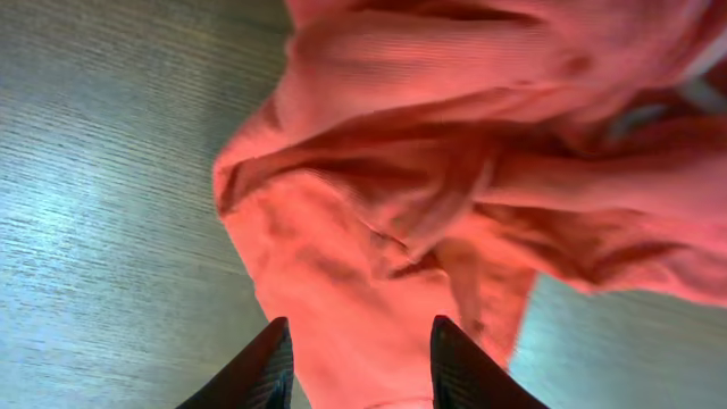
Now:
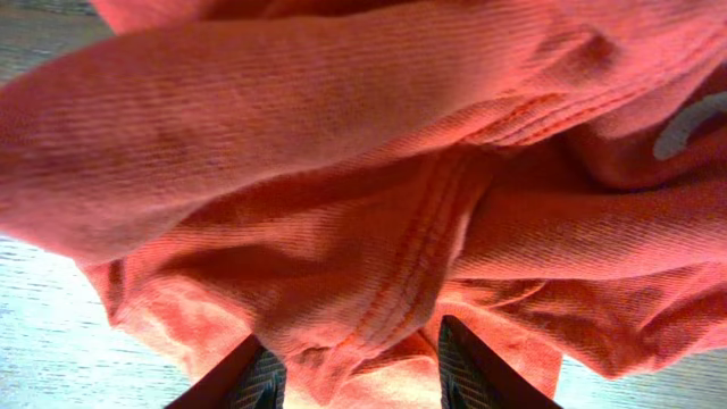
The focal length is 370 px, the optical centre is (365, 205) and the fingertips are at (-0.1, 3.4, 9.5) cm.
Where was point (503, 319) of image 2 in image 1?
[501, 243]
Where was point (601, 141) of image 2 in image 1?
[573, 125]
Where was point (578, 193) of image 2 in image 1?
[557, 157]
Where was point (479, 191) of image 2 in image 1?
[499, 149]
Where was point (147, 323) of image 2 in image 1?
[251, 216]
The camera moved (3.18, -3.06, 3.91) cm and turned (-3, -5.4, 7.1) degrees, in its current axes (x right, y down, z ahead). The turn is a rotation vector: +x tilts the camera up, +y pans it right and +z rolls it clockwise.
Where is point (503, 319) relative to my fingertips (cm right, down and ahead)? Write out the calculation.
In image 1: (501, 243)
Lens distortion: small
With the camera's turn undone = (501, 243) rotated by (3, 5.4, -7.1) degrees = (544, 205)
Shift in y = 205 - 319 = -114 px
Pixels from centre = 205 - 205 = 0 px
Depth = (focal length × move down - pixels from centre × move ahead) / shift = (370 × (-3.06) - 0 × 3.91) / (-114) = (-1132.2 - 0) / (-114) = -1132.2 / (-114) = 9.9 cm
Right of the camera = (x - centre x) × depth / focal length = (503 - 365) × 9.9 / 370 = 3.7 cm
Down from the camera = (y - centre y) × depth / focal length = (319 - 205) × 9.9 / 370 = 3.1 cm
From the fingertips = (right, down, depth) - fingertips = (3.7, 3.1, 9.9) - (-0.1, 3.4, 9.5) = (3.8, -0.3, 0.4) cm
Is that point where the fingertips would close? maybe
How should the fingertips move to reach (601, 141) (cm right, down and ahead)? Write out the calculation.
In image 1: (573, 125)
Lens distortion: small
With the camera's turn undone = (573, 125) rotated by (3, 5.4, -7.1) degrees = (611, 70)
Shift in y = 70 - 141 = -71 px
Pixels from centre = 70 - 205 = -135 px
Depth = (focal length × move down - pixels from centre × move ahead) / shift = (370 × (-3.06) - (-135) × 3.91) / (-71) = (-1132.2 - (-527.85)) / (-71) = -604.35 / (-71) = 8.5 cm
Right of the camera = (x - centre x) × depth / focal length = (601 - 365) × 8.5 / 370 = 5.4 cm
Down from the camera = (y - centre y) × depth / focal length = (141 - 205) × 8.5 / 370 = -1.5 cm
From the fingertips = (right, down, depth) - fingertips = (5.4, -1.5, 8.5) - (-0.1, 3.4, 9.5) = (5.5, -4.9, -1.0) cm
Is that point where the fingertips would close? no
